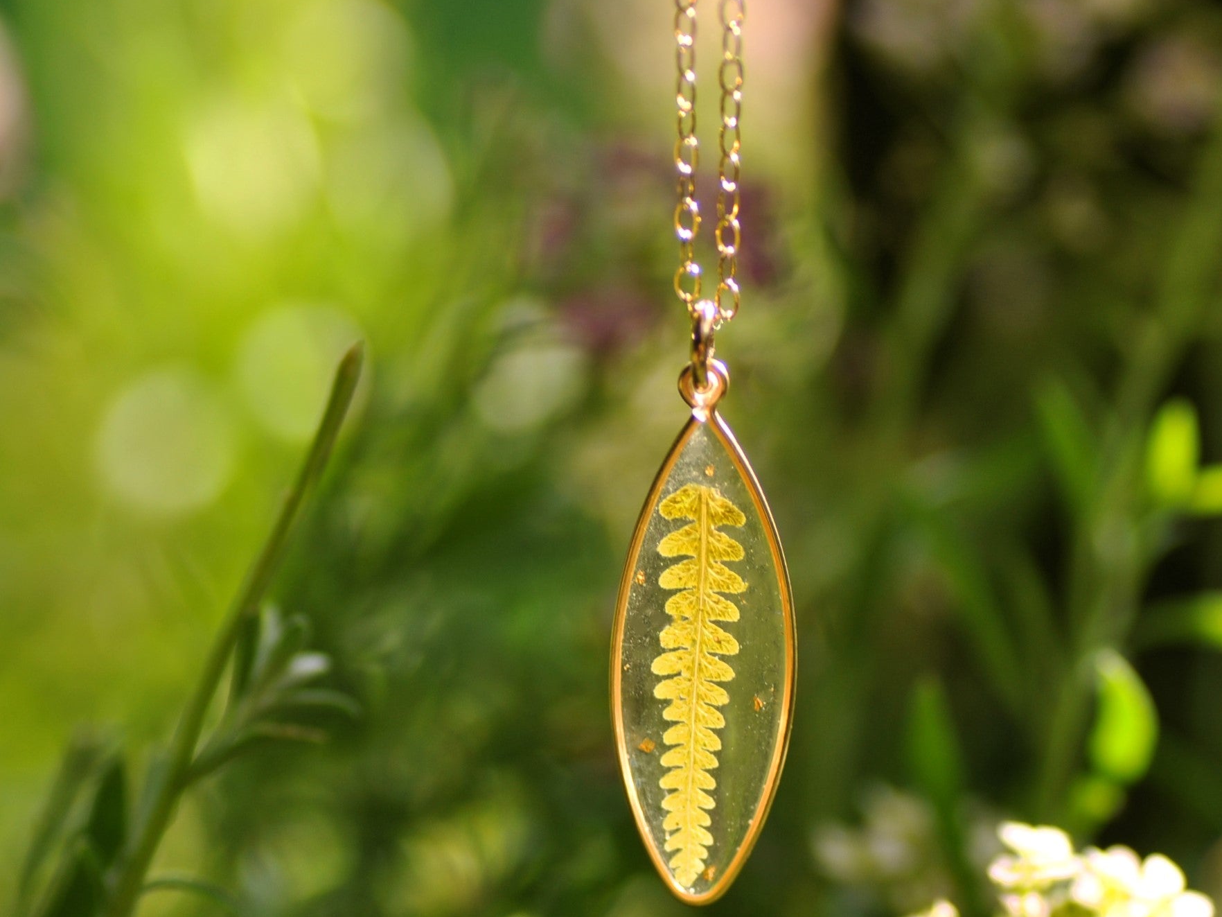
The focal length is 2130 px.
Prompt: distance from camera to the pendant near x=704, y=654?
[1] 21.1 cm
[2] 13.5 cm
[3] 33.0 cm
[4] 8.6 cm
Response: 2

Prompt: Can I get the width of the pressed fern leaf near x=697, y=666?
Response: 0.5 cm.

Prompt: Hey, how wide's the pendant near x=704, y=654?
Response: 1.2 cm.

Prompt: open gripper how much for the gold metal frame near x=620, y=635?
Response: 1.1 cm.

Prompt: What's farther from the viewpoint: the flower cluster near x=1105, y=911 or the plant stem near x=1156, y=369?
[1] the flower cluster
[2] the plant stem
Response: 2

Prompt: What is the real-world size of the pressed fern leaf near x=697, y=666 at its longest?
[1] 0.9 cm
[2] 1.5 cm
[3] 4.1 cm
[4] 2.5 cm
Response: 4

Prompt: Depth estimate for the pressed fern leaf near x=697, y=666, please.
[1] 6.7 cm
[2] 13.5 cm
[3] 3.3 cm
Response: 2

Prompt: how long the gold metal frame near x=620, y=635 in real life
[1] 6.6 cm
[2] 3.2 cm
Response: 2

